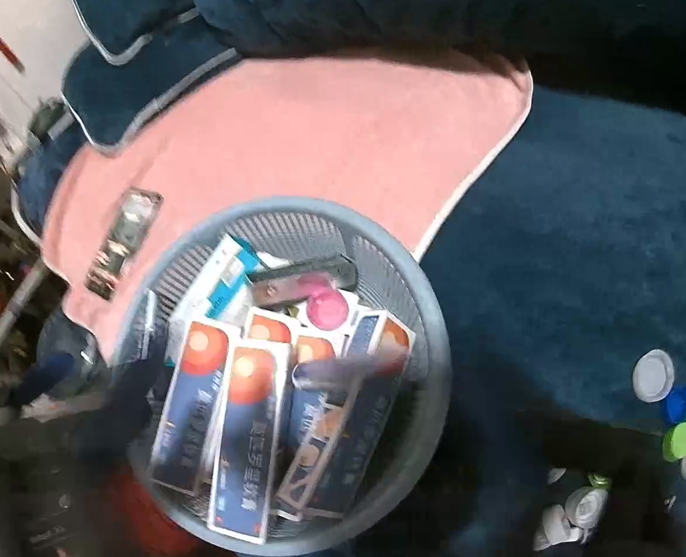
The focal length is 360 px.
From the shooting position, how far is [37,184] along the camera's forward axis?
0.524 metres

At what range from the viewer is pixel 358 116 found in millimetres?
397

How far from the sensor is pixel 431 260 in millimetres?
300

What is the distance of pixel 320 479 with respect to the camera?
172 millimetres

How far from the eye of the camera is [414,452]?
0.580 ft

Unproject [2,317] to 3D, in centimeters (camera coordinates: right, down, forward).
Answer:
(-78.7, 12.3, 55.8)

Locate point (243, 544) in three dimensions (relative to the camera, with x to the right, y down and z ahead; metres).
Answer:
(-0.055, 0.170, 0.174)

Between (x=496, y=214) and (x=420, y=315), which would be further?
(x=496, y=214)

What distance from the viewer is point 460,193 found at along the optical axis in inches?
12.47

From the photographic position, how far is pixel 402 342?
21.9 cm

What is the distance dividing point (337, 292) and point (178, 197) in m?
0.275

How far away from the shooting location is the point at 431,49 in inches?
16.80

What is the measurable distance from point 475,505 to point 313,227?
24.4cm

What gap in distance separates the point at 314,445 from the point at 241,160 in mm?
345

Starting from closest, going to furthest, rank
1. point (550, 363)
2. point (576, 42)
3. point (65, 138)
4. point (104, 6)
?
point (550, 363) < point (576, 42) < point (104, 6) < point (65, 138)

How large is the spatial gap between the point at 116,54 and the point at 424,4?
539 mm

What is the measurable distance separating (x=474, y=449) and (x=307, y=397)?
0.130 meters

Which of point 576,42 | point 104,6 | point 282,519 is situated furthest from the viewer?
point 104,6

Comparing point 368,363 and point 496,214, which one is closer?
point 368,363

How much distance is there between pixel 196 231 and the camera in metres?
0.278

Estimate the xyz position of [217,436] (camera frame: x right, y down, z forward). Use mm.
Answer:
(-71, 96, 190)

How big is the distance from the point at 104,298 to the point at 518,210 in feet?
1.561

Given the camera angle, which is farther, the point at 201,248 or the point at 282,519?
the point at 201,248
